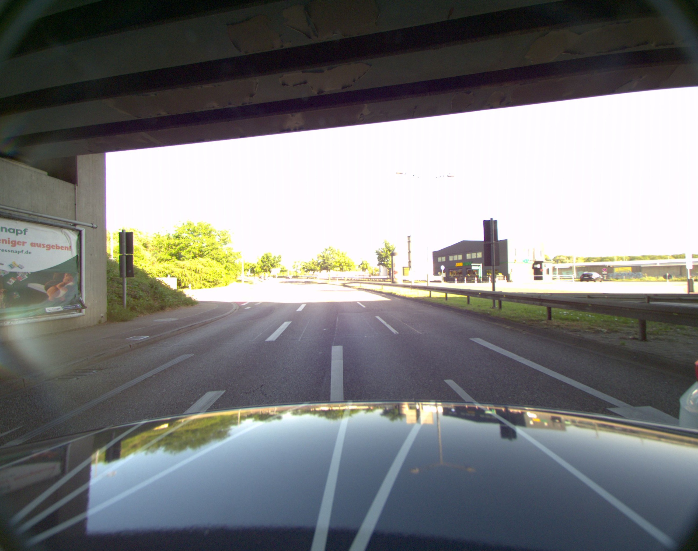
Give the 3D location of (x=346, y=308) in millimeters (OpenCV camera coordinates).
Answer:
(-183, 1617, 13039)

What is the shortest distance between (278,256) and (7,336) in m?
51.9

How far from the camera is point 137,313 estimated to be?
1001 cm

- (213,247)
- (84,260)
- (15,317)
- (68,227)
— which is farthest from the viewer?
(213,247)

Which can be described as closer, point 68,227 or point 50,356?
point 50,356

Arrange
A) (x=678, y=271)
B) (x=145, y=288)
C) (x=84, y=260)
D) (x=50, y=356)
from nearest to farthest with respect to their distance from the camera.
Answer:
(x=50, y=356)
(x=84, y=260)
(x=145, y=288)
(x=678, y=271)

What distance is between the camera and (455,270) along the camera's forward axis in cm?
5488

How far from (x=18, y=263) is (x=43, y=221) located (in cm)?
122

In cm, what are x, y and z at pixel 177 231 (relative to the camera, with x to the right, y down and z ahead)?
(-3610, -982, 5122)

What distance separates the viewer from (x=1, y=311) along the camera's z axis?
5.85m

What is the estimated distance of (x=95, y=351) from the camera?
5.77 m

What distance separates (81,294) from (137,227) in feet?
277

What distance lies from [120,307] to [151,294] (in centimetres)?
290

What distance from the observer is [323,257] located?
59.2 m

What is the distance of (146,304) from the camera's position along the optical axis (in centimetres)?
1059

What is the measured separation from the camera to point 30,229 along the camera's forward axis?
20.9 ft

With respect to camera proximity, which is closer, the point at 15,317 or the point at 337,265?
the point at 15,317

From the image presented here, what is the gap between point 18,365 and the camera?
4.87 meters

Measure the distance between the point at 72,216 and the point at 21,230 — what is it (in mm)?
1398

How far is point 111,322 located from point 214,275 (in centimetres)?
4020

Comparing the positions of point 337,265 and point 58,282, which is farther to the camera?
point 337,265

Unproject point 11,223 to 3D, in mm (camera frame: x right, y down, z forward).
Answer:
(-8324, -1356, 6026)

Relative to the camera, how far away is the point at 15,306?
19.9 feet
